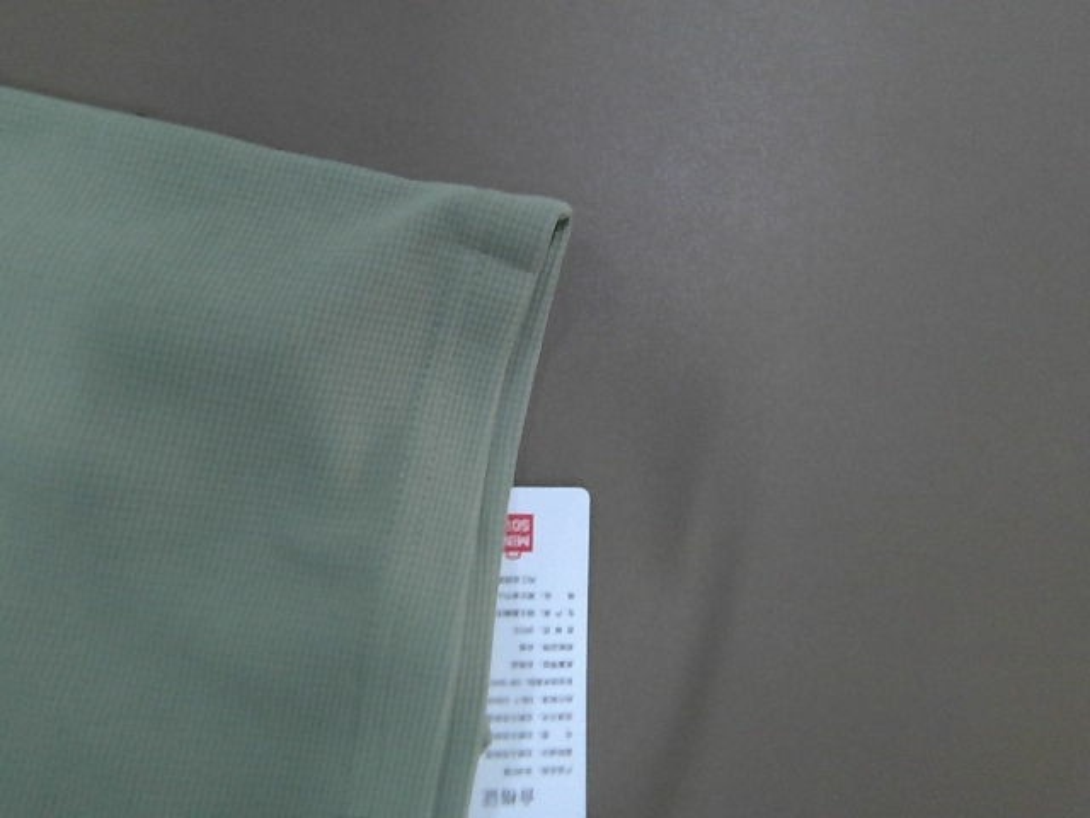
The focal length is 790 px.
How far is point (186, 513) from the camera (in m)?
0.200
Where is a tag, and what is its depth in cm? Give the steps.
Pixel: (532, 771)
Endpoints: (493, 652), (587, 653)
Size in pixels = √((587 − 493)² + (653 − 652)²) = 94 px
Physical size ≈ 2.6 cm
Distance from the camera = focal length × physical size / size in pixels = 790 × 2.6 / 94 = 21.9 cm
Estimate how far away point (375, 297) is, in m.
0.208
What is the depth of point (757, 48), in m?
0.240
